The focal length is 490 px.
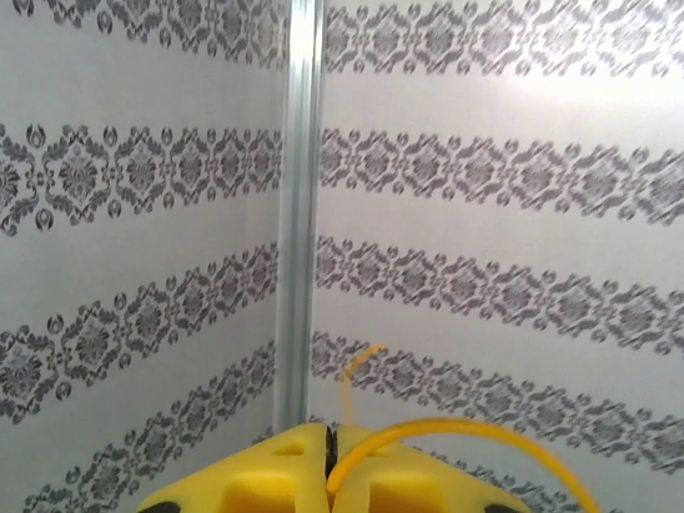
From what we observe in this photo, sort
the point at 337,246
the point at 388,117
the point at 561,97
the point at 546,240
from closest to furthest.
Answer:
1. the point at 561,97
2. the point at 546,240
3. the point at 388,117
4. the point at 337,246

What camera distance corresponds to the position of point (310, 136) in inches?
23.41

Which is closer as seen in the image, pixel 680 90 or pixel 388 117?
pixel 680 90

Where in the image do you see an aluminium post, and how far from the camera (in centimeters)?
(300,194), 60.8 centimeters

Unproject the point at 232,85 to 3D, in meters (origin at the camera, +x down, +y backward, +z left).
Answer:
(-0.170, -0.489, 0.109)

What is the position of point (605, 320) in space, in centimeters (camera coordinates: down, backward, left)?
(6.8, -52.6, -28.1)

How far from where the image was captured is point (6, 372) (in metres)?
0.321

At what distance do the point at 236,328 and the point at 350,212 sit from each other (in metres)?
0.198

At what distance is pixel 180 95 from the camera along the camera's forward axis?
16.82 inches

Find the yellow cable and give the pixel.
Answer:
(487, 428)

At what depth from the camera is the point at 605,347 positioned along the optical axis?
53.1 centimetres

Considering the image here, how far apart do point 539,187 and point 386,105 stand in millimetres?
193

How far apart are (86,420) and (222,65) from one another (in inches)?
13.39

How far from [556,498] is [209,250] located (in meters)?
0.504

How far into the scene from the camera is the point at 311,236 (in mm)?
638

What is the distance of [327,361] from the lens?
2.227 ft

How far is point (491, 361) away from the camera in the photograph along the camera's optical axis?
58.6 centimetres

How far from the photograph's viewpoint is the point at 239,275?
1.816 ft

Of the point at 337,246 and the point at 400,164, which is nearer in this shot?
the point at 400,164
